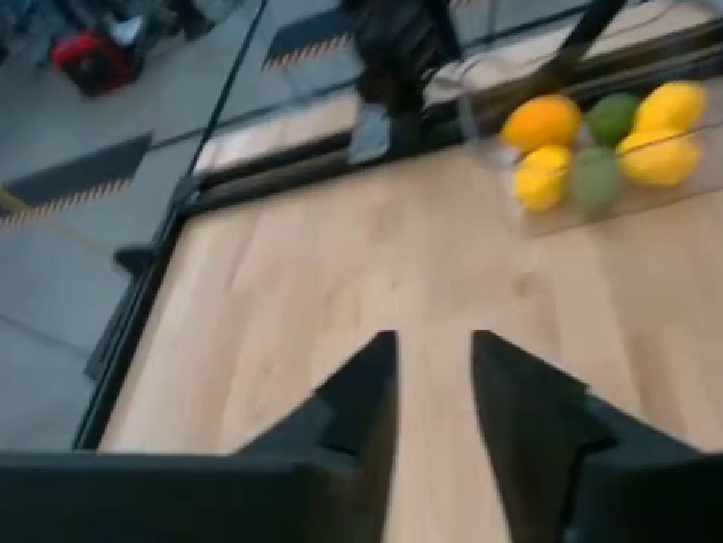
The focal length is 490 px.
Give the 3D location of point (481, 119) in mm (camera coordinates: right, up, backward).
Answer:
(146, 184, -586)

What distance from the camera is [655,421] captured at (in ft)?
1.10

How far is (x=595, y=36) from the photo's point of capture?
51.7 centimetres

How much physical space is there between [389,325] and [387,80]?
0.27 metres

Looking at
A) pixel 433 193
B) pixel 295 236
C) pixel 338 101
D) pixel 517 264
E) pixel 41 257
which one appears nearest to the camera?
pixel 517 264

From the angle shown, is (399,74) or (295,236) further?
(295,236)

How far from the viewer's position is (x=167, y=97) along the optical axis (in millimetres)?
3509

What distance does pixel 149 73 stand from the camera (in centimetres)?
395.4

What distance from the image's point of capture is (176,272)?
69.2 centimetres

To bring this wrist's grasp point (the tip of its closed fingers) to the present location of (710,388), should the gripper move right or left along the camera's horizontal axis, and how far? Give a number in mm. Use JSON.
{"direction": "right", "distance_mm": 234}

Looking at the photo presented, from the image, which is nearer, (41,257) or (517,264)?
(517,264)

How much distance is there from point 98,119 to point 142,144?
904mm

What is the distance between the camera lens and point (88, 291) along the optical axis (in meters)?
2.41

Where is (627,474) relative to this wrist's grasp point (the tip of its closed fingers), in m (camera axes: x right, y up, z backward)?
(0.011, -0.001, 0.059)

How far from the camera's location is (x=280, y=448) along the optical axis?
6.1 cm

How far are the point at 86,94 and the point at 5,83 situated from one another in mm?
2094

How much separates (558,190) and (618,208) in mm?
59

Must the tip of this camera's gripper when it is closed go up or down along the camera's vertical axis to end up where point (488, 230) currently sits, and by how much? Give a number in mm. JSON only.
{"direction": "up", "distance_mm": 64}

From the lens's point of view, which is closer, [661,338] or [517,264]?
[661,338]

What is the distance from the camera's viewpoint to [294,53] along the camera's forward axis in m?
3.16

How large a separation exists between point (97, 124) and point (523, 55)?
390.4cm

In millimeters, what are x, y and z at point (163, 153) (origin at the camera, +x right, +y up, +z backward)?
(-1182, 708, -2997)

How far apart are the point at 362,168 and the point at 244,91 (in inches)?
107.56

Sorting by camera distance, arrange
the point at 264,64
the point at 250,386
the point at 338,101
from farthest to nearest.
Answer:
the point at 264,64, the point at 338,101, the point at 250,386

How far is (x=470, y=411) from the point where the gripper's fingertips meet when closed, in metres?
0.31

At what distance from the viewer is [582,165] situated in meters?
0.45

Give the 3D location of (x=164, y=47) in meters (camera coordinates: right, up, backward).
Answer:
(-1.651, 1.886, -4.212)
